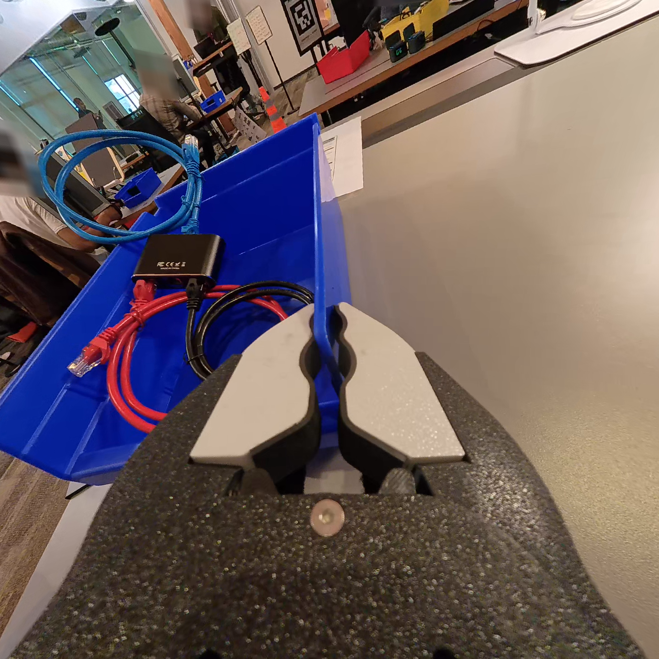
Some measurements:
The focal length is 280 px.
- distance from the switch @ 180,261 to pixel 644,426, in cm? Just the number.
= 32.4
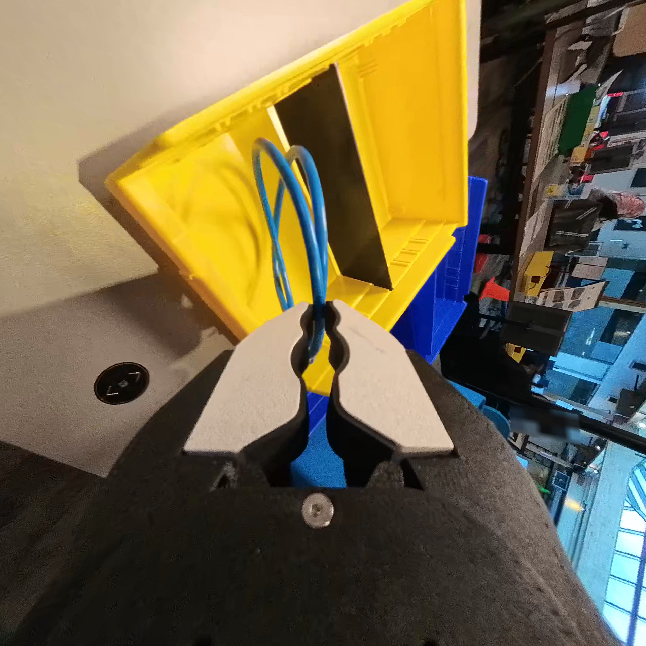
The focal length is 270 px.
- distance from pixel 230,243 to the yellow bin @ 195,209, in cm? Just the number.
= 3.7
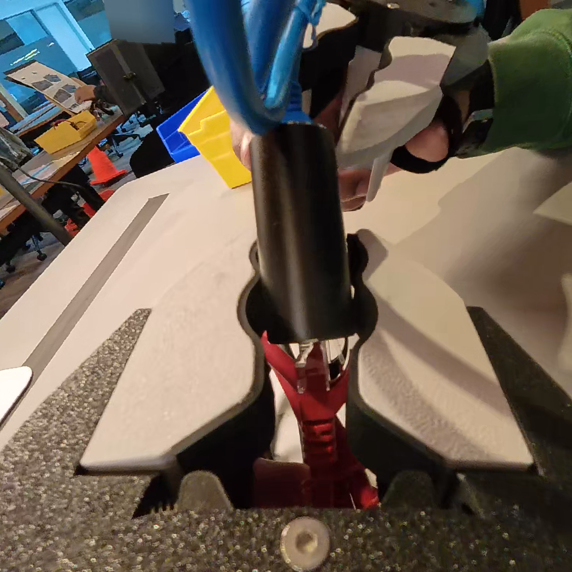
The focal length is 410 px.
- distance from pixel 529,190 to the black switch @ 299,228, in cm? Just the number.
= 29.3
